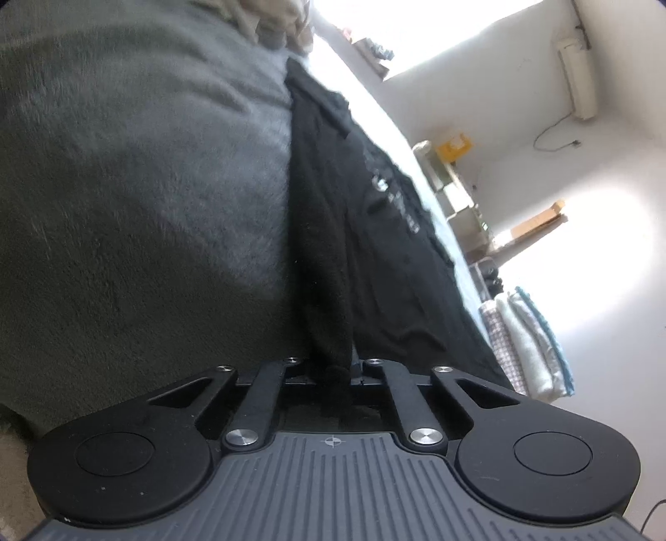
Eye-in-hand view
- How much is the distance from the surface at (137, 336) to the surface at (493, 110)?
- Approximately 2.789 m
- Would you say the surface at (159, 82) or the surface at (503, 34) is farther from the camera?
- The surface at (503, 34)
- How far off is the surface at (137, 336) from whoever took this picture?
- Approximately 0.098 m
